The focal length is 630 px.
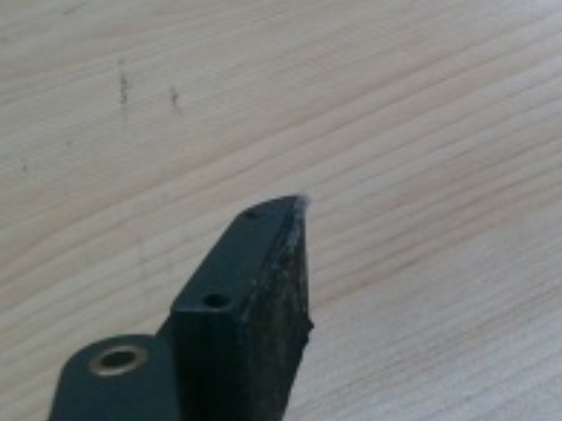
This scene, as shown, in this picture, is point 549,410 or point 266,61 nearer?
point 549,410

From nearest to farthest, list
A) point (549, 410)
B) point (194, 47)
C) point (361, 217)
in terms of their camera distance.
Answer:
point (549, 410), point (361, 217), point (194, 47)

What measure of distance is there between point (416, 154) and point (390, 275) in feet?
0.153

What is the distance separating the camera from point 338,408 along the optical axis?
17.0 centimetres

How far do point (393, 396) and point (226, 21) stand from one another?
186mm

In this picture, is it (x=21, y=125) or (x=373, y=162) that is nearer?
(x=373, y=162)

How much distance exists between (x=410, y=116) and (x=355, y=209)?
4.2cm

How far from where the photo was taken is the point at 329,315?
0.187 meters

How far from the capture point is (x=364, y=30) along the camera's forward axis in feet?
0.830

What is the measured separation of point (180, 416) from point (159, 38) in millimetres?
252

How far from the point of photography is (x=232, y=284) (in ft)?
0.260

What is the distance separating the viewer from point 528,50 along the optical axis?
0.219 metres

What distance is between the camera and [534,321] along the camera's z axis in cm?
16.4

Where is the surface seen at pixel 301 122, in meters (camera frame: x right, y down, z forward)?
(0.008, -0.033, 0.235)

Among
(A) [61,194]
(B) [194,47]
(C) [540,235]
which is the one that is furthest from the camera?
(B) [194,47]

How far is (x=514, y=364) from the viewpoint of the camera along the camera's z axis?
0.523 feet

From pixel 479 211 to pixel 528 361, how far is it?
0.166 ft

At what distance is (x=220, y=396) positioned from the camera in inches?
3.02

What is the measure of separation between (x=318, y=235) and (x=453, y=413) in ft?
0.238

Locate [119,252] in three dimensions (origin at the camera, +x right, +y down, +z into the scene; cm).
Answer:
(-5.4, 1.4, 22.9)

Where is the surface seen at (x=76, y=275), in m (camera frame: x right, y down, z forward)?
(-0.068, 0.022, 0.229)

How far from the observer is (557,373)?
0.505 ft

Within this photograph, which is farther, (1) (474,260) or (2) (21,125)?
(2) (21,125)
